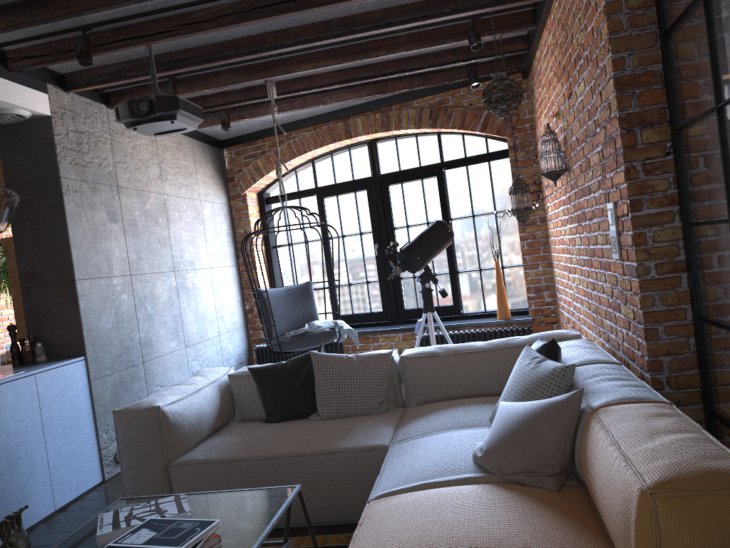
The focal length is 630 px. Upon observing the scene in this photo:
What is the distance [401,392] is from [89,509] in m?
1.93

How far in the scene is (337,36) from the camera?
3.92 meters

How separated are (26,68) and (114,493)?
103 inches

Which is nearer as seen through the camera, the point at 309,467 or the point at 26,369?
the point at 309,467

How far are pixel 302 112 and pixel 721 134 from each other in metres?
4.63

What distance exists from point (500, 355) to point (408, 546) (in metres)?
1.85

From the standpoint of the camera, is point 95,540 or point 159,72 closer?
point 95,540

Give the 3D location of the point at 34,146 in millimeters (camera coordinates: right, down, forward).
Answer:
(-2150, -855, 4113)

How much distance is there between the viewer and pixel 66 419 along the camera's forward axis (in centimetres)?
388

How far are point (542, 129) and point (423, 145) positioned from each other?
1572 inches

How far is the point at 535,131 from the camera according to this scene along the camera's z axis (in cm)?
534

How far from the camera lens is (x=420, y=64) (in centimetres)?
486

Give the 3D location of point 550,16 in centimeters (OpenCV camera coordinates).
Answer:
(114, -160, 387)

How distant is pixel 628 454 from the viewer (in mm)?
1667

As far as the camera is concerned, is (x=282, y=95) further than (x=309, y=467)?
Yes

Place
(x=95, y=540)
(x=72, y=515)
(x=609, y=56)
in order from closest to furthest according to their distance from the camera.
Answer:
(x=95, y=540), (x=609, y=56), (x=72, y=515)

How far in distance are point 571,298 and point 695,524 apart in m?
3.24

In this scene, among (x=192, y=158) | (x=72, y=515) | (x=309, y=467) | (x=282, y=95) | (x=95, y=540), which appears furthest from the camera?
(x=192, y=158)

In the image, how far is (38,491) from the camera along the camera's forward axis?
3.57m

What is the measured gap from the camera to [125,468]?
313 cm

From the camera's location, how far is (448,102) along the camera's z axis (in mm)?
5780

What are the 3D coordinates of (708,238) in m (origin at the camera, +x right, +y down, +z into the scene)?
(1.26, -0.14, 2.31)

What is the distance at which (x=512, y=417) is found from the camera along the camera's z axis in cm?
234
